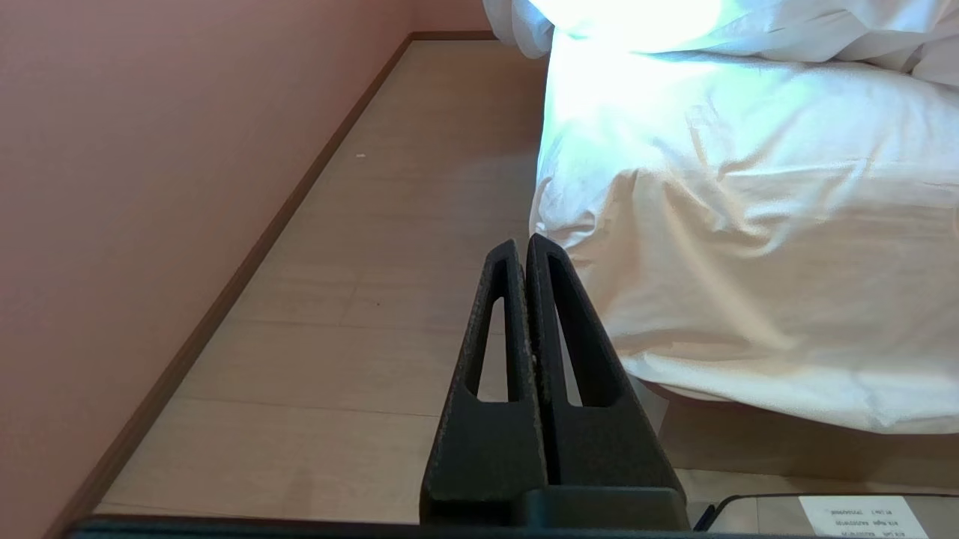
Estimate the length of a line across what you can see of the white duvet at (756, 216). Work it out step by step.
True size ≈ 33.6 cm
Endpoints: (736, 401), (773, 62)
Size in the image = sqrt((773 - 736)^2 + (401 - 62)^2) = 341 px
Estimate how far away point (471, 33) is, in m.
2.44
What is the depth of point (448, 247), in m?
1.20
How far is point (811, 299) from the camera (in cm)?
46.4
